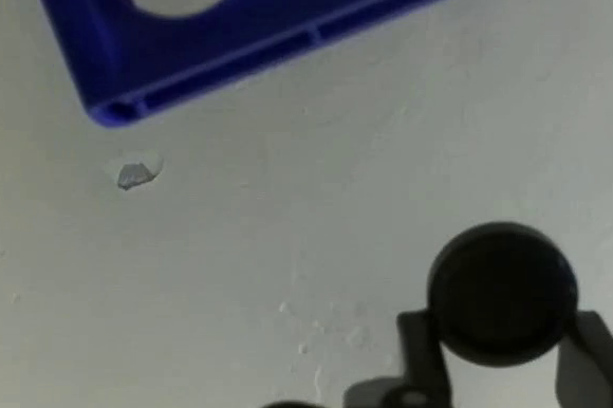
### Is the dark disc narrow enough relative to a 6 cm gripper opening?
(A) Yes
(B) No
A

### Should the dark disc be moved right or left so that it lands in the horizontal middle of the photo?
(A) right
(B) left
B

